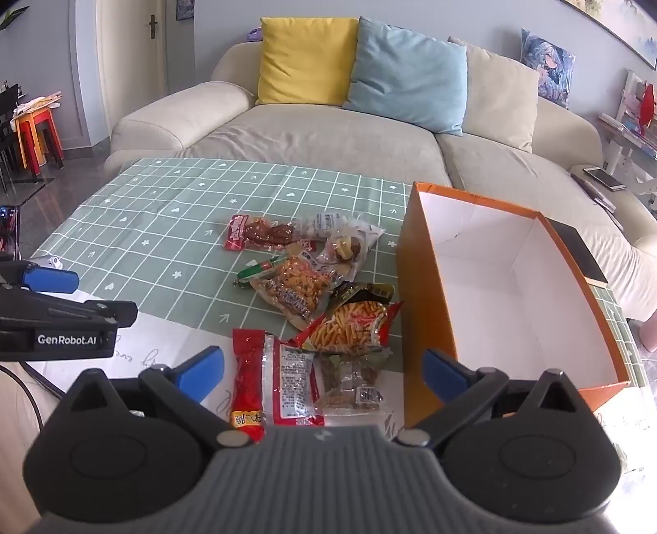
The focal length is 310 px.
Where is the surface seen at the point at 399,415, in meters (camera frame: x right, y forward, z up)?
(0.073, 0.274, -0.136)

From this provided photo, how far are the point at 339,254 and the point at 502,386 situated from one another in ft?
1.094

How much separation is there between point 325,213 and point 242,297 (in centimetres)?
18.7

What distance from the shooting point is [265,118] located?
2.859 ft

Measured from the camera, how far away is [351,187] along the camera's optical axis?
23.31 inches

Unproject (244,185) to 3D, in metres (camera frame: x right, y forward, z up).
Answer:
(-0.157, 0.569, 0.179)

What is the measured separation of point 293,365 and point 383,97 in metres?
1.000

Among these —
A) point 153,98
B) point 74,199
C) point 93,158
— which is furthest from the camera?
point 153,98

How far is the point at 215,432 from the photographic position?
58 millimetres

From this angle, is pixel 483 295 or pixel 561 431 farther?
pixel 483 295

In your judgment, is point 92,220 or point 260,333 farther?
point 92,220

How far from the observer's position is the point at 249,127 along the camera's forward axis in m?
0.805

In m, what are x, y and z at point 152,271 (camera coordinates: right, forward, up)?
(-0.242, 0.385, 0.007)

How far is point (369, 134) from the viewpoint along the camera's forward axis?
0.817 m

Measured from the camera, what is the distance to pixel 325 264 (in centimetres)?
40.3

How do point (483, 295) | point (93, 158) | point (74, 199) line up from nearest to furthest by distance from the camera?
point (483, 295)
point (74, 199)
point (93, 158)

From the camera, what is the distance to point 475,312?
377mm

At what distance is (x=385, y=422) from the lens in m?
0.268

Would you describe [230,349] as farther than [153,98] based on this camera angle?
No

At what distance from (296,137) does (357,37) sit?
57.9 cm

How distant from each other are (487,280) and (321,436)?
0.444m

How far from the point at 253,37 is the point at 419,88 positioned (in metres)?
0.831

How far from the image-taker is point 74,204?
1356 millimetres
